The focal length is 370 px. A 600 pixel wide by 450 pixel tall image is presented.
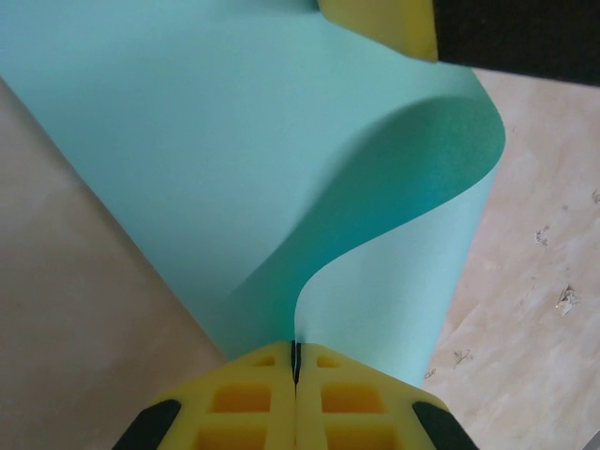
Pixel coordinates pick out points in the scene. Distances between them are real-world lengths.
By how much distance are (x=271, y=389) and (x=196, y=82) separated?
6.4 cm

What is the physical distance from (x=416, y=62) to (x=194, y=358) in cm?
9.6

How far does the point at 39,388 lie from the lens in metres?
0.077

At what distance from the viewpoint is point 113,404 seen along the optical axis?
0.276 feet

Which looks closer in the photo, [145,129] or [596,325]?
[145,129]

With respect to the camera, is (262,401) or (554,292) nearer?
(262,401)

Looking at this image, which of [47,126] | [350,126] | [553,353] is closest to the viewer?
[47,126]

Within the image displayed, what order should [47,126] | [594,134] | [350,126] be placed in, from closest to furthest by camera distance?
[47,126], [350,126], [594,134]

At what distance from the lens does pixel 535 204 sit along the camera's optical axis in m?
0.136

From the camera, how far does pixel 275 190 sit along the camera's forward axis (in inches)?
3.55

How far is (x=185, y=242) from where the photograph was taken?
0.083m

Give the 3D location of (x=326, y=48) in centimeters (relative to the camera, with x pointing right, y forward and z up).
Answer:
(0.8, 8.7, 4.3)

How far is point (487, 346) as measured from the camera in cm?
14.1

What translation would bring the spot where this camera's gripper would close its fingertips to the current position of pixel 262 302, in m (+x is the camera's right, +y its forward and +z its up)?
(-0.009, 0.001, 0.015)

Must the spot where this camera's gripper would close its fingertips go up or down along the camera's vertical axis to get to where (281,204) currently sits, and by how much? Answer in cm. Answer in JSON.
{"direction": "up", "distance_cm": 4.0}

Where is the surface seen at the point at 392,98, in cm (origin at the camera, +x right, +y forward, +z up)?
(2.6, 9.7, 3.4)

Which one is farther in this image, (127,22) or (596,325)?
(596,325)

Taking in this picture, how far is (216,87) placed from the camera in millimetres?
79

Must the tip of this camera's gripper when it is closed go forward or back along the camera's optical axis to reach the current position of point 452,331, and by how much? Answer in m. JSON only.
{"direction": "forward", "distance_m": 0.036}

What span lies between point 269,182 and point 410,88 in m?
0.046

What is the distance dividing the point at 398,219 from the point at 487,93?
47mm

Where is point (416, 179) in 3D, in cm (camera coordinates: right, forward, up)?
(3.5, 10.4, 1.4)

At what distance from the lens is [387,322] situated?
105 mm

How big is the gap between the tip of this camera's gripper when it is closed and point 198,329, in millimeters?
26

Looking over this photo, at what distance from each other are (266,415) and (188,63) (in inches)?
2.71

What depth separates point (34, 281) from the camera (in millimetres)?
72
